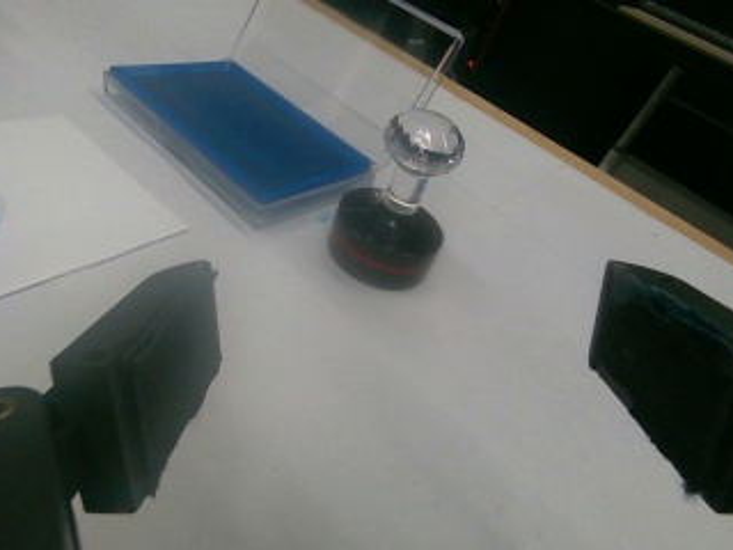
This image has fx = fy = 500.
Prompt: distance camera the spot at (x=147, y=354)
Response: Around 6.8 centimetres.

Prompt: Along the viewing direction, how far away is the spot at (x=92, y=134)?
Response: Roughly 25.0 centimetres.

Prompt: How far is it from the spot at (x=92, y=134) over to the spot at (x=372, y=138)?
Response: About 15.7 centimetres apart.

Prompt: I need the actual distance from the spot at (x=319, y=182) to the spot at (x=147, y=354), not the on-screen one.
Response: About 19.6 centimetres apart.

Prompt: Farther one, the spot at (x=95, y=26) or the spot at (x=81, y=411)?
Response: The spot at (x=95, y=26) is further away.

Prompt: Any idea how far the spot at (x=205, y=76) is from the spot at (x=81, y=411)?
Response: About 28.5 centimetres.

